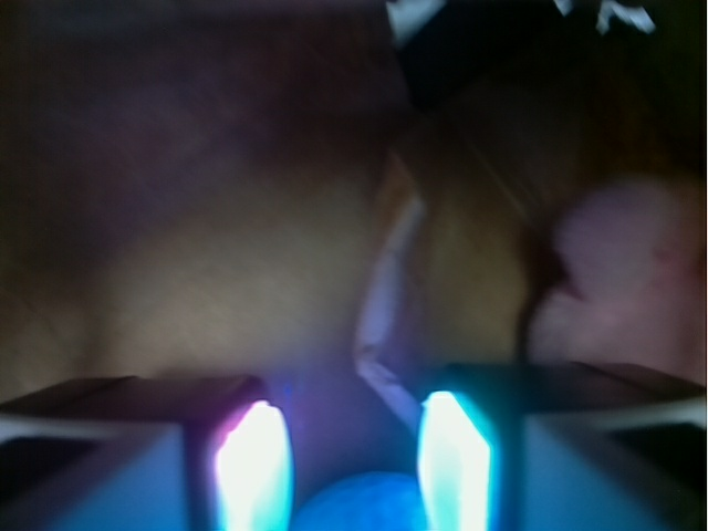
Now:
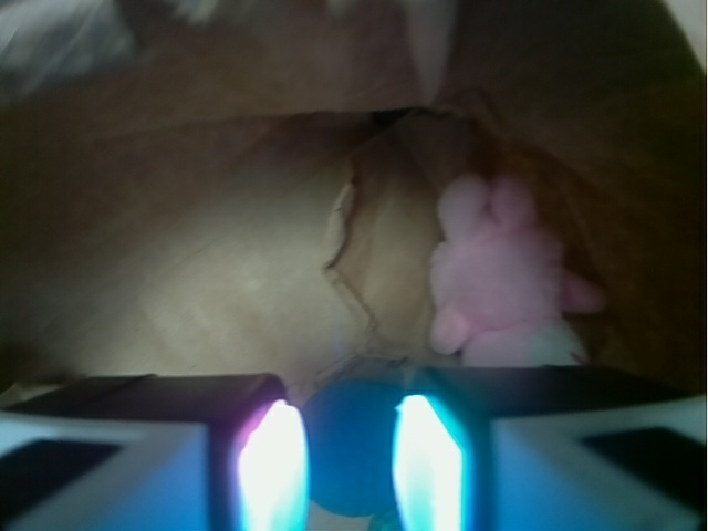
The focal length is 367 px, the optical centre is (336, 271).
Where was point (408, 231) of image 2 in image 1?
[482, 276]
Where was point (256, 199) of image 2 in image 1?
[230, 239]
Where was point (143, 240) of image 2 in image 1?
[36, 322]
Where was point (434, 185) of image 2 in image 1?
[511, 202]
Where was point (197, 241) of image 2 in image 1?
[131, 317]
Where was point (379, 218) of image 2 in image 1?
[438, 258]
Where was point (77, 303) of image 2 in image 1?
out of view
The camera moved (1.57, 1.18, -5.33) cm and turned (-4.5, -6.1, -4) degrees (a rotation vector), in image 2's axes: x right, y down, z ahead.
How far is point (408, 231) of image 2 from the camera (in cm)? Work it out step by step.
Same point in image 1: (482, 276)
Lens distortion: small
Without the rotation = (482, 276) rotated by (4.5, 6.1, 4) degrees = (530, 259)
Parallax in x = 530 - 408 = 122 px
Pixels from centre = 530 - 336 = 194 px
Depth = (focal length * move right - pixels from centre * move ahead) / parallax = (367 * 1.57 - 194 * (-5.33)) / 122 = (576.19 - (-1034.02)) / 122 = 1610.21 / 122 = 13.2 cm
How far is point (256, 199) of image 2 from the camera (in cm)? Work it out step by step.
Same point in image 1: (230, 239)
Lens distortion: small
Without the rotation = (230, 239) rotated by (4.5, 6.1, 4) degrees = (274, 205)
Parallax in x = 274 - 256 = 18 px
Pixels from centre = 274 - 336 = -62 px
Depth = (focal length * move right - pixels from centre * move ahead) / parallax = (367 * 1.57 - (-62) * (-5.33)) / 18 = (576.19 - 330.46) / 18 = 245.73 / 18 = 13.7 cm
